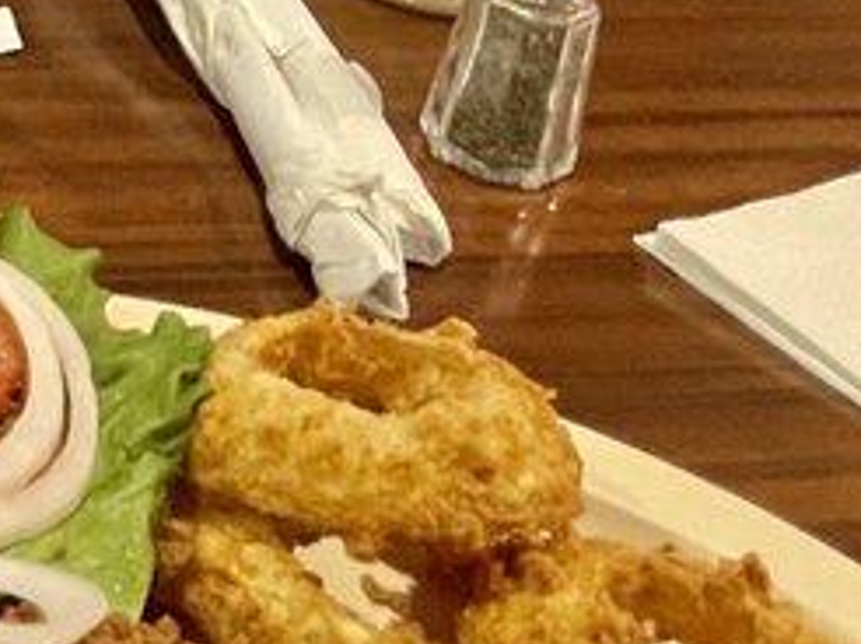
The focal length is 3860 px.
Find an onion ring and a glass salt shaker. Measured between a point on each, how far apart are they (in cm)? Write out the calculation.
Onion ring: pixel (383, 439), depth ≈ 82.5 cm
Glass salt shaker: pixel (523, 50), depth ≈ 102.7 cm
Difference across the image ≈ 11.7 cm
Depth difference = 102.7 − 82.5 = 20.2 cm
Distance = √(difference across the image² + depth difference²) = √(11.7² + 20.2²) = 23.3 cm
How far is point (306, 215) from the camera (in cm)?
98.2
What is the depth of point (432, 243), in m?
1.00
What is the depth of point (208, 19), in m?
1.04
